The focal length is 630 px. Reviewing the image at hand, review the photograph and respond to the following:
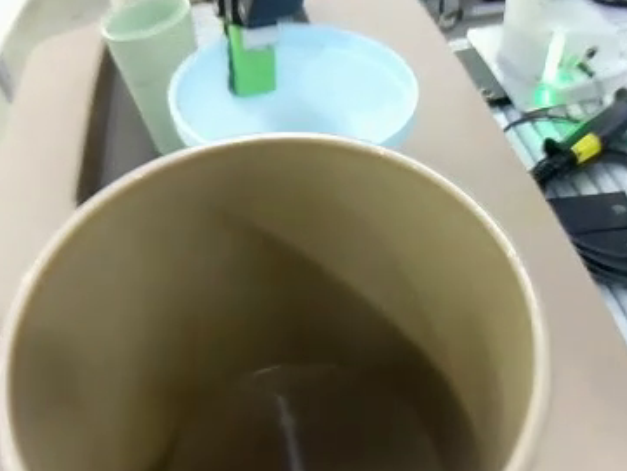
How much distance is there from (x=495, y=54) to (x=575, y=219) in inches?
14.79

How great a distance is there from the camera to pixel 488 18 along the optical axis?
8.007 feet

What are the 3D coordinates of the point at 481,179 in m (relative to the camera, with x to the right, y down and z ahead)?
(0.160, -0.054, 0.586)

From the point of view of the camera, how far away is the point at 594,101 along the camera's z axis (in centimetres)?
86.4

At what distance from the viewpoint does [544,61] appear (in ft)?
2.846

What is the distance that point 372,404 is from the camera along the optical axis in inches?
7.34

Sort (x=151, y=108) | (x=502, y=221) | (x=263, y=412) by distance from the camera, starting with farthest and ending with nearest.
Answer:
1. (x=151, y=108)
2. (x=502, y=221)
3. (x=263, y=412)

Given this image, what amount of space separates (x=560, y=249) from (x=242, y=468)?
1.341 ft

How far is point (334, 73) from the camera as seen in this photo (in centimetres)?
31.7

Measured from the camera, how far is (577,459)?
15.41 inches

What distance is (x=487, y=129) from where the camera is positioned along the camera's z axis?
2.076 ft

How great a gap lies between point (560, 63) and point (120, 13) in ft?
2.041

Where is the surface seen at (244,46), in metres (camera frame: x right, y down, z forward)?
(-0.035, -0.092, 0.298)

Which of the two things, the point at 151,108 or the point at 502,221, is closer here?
the point at 502,221

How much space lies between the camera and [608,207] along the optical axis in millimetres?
708

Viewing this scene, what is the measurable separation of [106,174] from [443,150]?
0.361m

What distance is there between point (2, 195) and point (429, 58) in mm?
535

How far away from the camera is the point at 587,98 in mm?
864

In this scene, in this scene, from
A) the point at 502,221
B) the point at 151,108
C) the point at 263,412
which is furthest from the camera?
the point at 151,108

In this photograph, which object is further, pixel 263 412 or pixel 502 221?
pixel 502 221

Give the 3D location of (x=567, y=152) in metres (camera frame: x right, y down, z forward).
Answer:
(0.318, -0.106, 0.744)

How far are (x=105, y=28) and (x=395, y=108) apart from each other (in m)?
0.378
